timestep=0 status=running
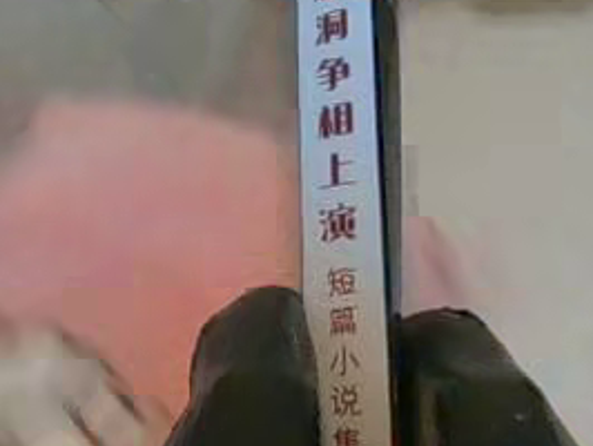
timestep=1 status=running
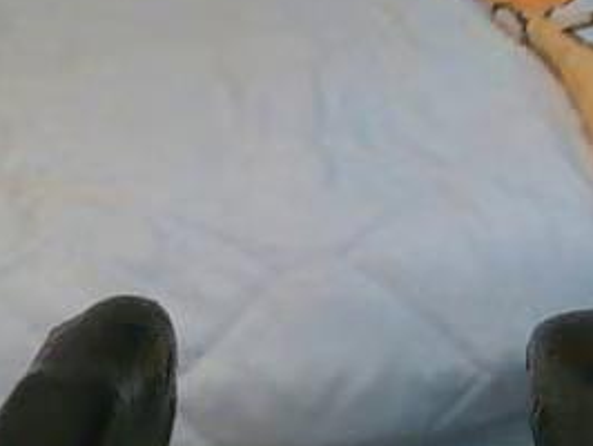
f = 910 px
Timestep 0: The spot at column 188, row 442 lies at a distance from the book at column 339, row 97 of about 4 cm.
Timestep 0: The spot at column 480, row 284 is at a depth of 58 cm.
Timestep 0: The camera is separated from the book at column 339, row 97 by 9 cm.
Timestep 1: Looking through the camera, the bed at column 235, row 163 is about 55 cm away.
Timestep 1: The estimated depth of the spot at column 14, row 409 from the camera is 7 cm.
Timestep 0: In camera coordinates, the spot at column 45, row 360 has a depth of 27 cm.
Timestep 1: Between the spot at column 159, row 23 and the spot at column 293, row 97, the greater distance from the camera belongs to the spot at column 159, row 23.
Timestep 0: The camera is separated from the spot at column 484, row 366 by 8 cm.
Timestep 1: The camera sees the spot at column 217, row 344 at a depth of 45 cm.
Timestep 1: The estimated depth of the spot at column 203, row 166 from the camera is 55 cm.
